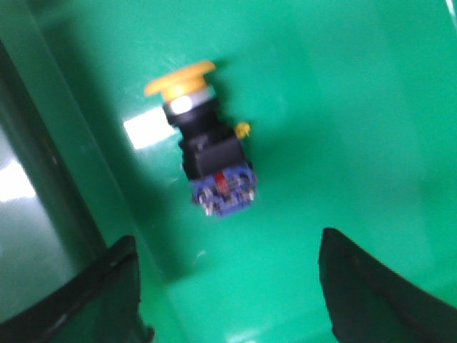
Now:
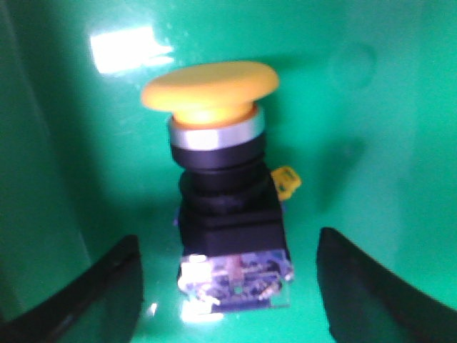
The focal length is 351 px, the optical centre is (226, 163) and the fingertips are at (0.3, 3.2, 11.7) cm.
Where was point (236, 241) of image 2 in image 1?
[214, 159]
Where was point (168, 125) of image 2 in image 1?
[163, 106]
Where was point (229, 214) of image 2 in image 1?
[207, 146]
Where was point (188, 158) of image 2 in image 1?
[177, 120]
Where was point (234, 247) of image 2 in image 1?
[215, 164]
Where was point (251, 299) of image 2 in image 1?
[237, 203]
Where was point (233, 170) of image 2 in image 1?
[203, 119]
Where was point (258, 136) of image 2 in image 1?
[213, 98]
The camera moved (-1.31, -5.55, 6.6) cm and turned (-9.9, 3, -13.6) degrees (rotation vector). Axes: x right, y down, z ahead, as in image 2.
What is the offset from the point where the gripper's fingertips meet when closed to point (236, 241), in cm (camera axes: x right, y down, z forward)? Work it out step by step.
In image 1: (214, 159)
Lens distortion: small
With the camera's turn undone = (214, 159) rotated by (9.9, -3, 13.6) degrees = (204, 93)
Disparity in y = 93 - 241 = -148 px
Pixels from centre = 93 - 163 = -70 px
Depth = (focal length * move down - pixels from centre * move ahead) / disparity = (351 * (-5.55) - (-70) * 6.6) / (-148) = (-1948.05 - (-462)) / (-148) = -1486.05 / (-148) = 10.0 cm
Right of the camera = (x - centre x) * depth / focal length = (236 - 226) * 10.0 / 351 = 0.3 cm
Down from the camera = (y - centre y) * depth / focal length = (241 - 163) * 10.0 / 351 = 2.2 cm
From the fingertips = (right, down, depth) - fingertips = (0.3, 2.2, 10.0) - (0.3, 3.2, 11.7) = (0.0, -1.0, -1.7) cm
Would closing now pinch that exact spot? maybe
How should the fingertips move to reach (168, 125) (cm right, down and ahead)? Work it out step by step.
In image 1: (163, 106)
Lens distortion: small
With the camera's turn undone = (163, 106) rotated by (9.9, -3, 13.6) degrees = (164, 24)
Disparity in y = 24 - 125 = -101 px
Pixels from centre = 24 - 163 = -139 px
Depth = (focal length * move down - pixels from centre * move ahead) / disparity = (351 * (-5.55) - (-139) * 6.6) / (-101) = (-1948.05 - (-917.4)) / (-101) = -1030.65 / (-101) = 10.2 cm
Right of the camera = (x - centre x) * depth / focal length = (168 - 226) * 10.2 / 351 = -1.7 cm
Down from the camera = (y - centre y) * depth / focal length = (125 - 163) * 10.2 / 351 = -1.1 cm
From the fingertips = (right, down, depth) - fingertips = (-1.7, -1.1, 10.2) - (0.3, 3.2, 11.7) = (-2.0, -4.3, -1.5) cm
Would closing now pinch that exact spot? no
